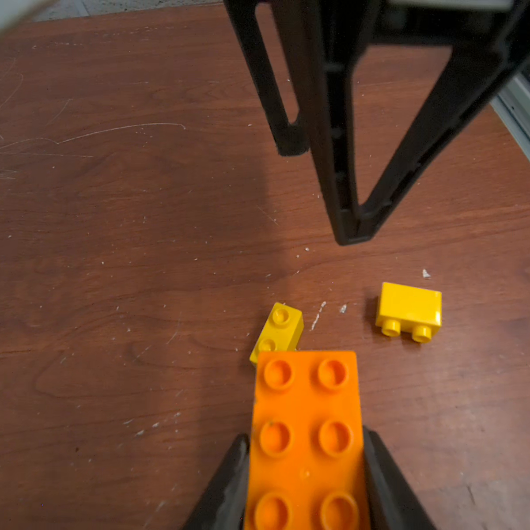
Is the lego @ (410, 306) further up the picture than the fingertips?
Yes
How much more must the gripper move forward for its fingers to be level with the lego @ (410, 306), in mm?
68 millimeters
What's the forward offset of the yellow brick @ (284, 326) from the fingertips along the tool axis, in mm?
57 millimeters
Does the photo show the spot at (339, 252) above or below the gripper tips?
Above
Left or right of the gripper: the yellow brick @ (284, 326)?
Left
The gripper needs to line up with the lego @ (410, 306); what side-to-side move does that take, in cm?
Right 5.3 centimeters
